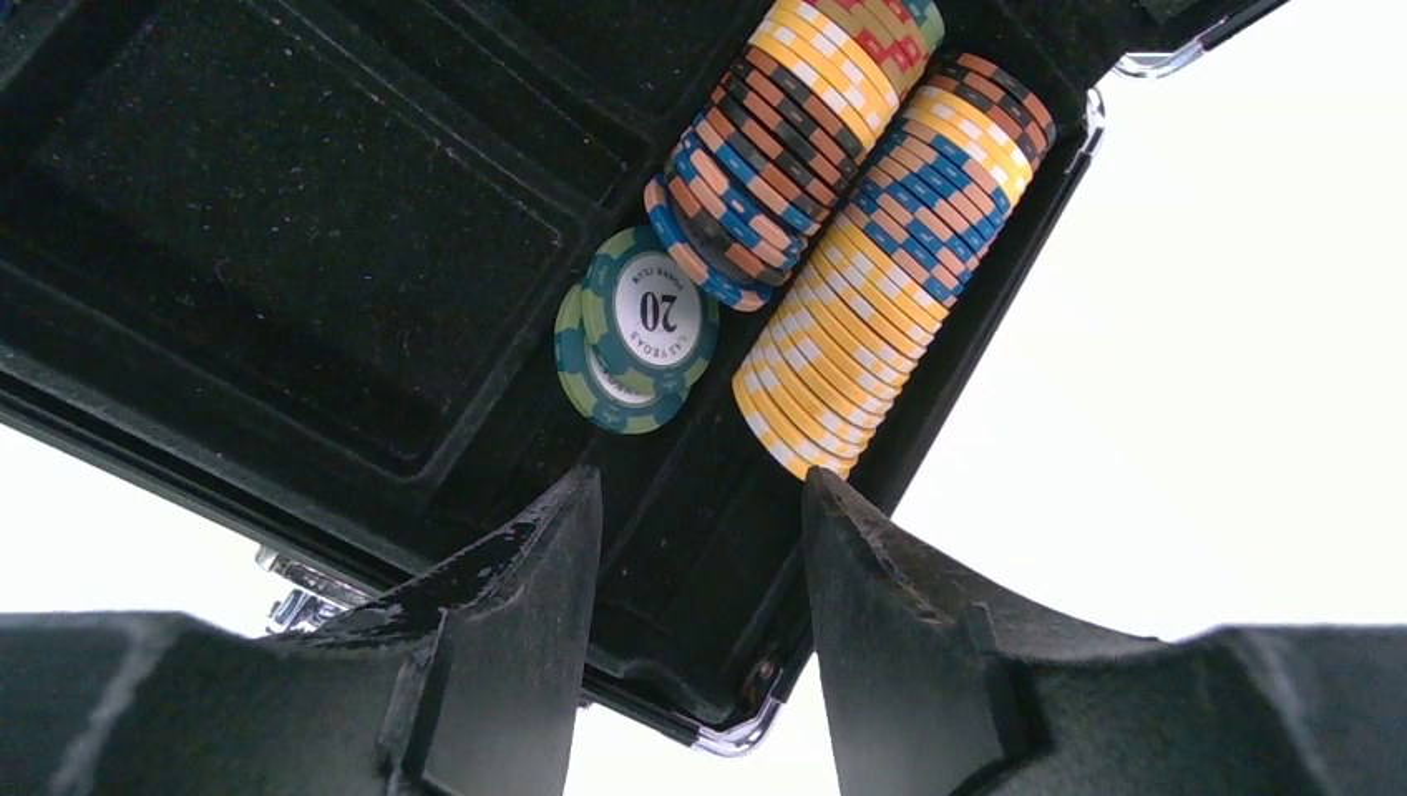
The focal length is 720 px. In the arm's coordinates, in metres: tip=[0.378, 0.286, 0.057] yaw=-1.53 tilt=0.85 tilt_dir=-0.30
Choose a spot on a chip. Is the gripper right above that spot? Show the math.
Chip: at (623, 410)
Spot straight below the gripper: (664, 457)
Gap right in the picture ~ -0.012 m
Gap up in the picture ~ 0.012 m
Picture right, in the arm's axes = (cos(yaw), sin(yaw)) = (cos(-1.53), sin(-1.53)) = (0.041, -0.999)
Picture up, in the arm's axes = (-sin(yaw), cos(yaw)) = (0.999, 0.041)
Move = gap right * picture right + gap up * picture up = -0.012 * (0.041, -0.999) + 0.012 * (0.999, 0.041) = (0.011, 0.012) m
Target = tip + move = (0.378, 0.286) + (0.011, 0.012) = (0.389, 0.298) m
Distance to move = sqrt(0.011**2 + 0.012**2) = 0.016 m
Lined up (within 0.02 m)? 0.016 < 0.02, so yes
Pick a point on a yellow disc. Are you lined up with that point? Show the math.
Yellow disc: at (793, 53)
Spot straight below the gripper: (664, 457)
Gap right in the picture ~ 0.025 m
Gap up in the picture ~ 0.092 m
Picture right, in the arm's axes = (cos(yaw), sin(yaw)) = (cos(-1.53), sin(-1.53)) = (0.041, -0.999)
Picture up, in the arm's axes = (-sin(yaw), cos(yaw)) = (0.999, 0.041)
Move = gap right * picture right + gap up * picture up = 0.025 * (0.041, -0.999) + 0.092 * (0.999, 0.041) = (0.093, -0.021) m
Target = tip + move = (0.378, 0.286) + (0.093, -0.021) = (0.471, 0.265) m
Distance to move = sqrt(0.093**2 + (-0.021)**2) = 0.095 m
Lined up (within 0.02 m)? 0.095 >= 0.02, so no
